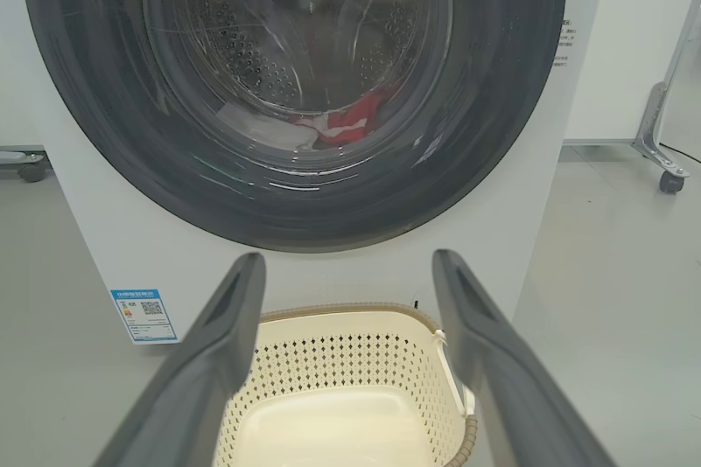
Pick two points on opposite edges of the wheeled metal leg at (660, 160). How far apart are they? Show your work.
Real span: about 23.6 cm
Edge pixels: (647, 103), (669, 193)
Span in pixels = sqrt((669 - 647)^2 + (193 - 103)^2) = 93 px
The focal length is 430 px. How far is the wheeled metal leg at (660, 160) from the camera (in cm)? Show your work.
Distance from the camera = focal length * real span / span in pixels = 430 * 23.6 / 93 = 109.1 cm
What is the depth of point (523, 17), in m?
0.355
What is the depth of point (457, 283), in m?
0.088
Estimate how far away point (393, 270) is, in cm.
56.4
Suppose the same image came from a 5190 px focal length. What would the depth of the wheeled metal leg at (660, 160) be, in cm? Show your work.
Distance from the camera = focal length * real span / span in pixels = 5190 * 23.6 / 93 = 1317.0 cm
